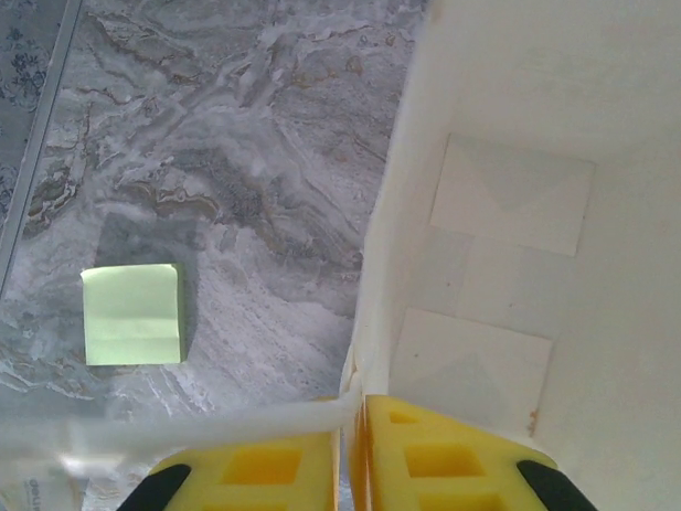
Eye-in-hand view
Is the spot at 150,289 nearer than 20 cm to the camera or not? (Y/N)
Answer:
N
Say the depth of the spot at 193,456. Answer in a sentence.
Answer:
The camera is 6.6 cm from the spot at 193,456.
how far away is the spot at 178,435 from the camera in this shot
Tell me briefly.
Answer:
Around 33.7 cm.
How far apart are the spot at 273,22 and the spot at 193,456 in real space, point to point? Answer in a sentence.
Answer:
I'd say 35.6 cm.
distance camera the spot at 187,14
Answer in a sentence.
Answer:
I'd estimate 35.2 cm.
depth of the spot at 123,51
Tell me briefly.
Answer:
Approximately 35.5 cm.
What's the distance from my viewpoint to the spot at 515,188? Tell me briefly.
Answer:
Approximately 32.5 cm.
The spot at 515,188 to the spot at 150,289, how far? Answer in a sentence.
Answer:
I'd say 28.8 cm.
